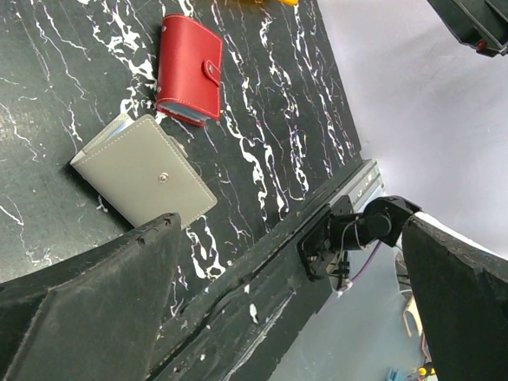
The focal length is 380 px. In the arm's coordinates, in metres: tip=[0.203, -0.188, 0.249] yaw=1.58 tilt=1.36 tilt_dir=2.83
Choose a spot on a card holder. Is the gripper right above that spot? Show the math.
Card holder: pixel (133, 164)
Where the gripper would land: (22, 254)
Error right in the image: about 0.052 m
Error up in the image: about 0.077 m
Image right, in the arm's axes = (cos(yaw), sin(yaw)) = (cos(1.58), sin(1.58)) = (-0.009, 1.000)
Image up, in the arm's axes = (-sin(yaw), cos(yaw)) = (-1.000, -0.009)
Move = error right * image right + error up * image up = 0.052 * (-0.009, 1.000) + 0.077 * (-1.000, -0.009) = (-0.077, 0.051) m
New position = tip + move = (0.203, -0.188) + (-0.077, 0.051) = (0.126, -0.137) m
Length of the move = sqrt((-0.077)^2 + 0.051^2) = 0.092 m
Lined up (within 0.02 m)? 0.092 >= 0.02, so no
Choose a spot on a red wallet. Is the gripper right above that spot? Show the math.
Red wallet: pixel (191, 46)
Where the gripper would land: (22, 254)
Error right in the image: about 0.102 m
Error up in the image: about 0.228 m
Image right, in the arm's axes = (cos(yaw), sin(yaw)) = (cos(1.58), sin(1.58)) = (-0.009, 1.000)
Image up, in the arm's axes = (-sin(yaw), cos(yaw)) = (-1.000, -0.009)
Move = error right * image right + error up * image up = 0.102 * (-0.009, 1.000) + 0.228 * (-1.000, -0.009) = (-0.229, 0.100) m
New position = tip + move = (0.203, -0.188) + (-0.229, 0.100) = (-0.026, -0.088) m
Length of the move = sqrt((-0.229)^2 + 0.100^2) = 0.250 m
Lined up (within 0.02 m)? 0.250 >= 0.02, so no
